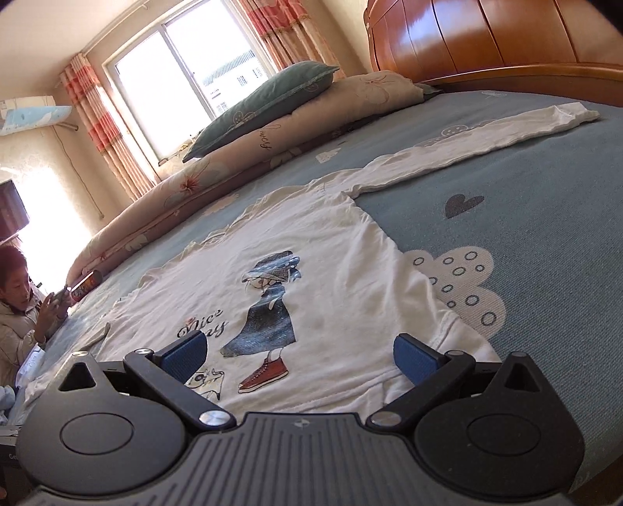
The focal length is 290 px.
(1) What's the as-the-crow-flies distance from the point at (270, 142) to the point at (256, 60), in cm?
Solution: 197.7 cm
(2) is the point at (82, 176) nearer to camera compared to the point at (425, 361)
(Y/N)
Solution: N
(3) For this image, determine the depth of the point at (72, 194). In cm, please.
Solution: 202.2 cm
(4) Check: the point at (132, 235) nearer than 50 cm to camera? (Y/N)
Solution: N
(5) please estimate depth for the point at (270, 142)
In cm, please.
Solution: 93.3 cm
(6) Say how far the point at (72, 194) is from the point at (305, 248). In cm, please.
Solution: 281.8 cm
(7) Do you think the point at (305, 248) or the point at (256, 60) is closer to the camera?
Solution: the point at (305, 248)
